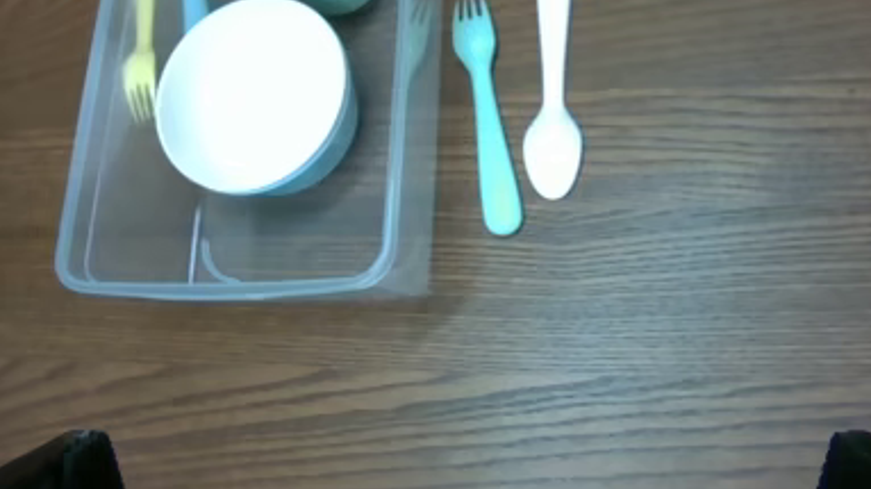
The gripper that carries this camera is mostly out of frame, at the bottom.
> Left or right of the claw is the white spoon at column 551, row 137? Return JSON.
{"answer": "right"}
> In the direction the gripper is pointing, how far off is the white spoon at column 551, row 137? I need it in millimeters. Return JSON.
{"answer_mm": 332}
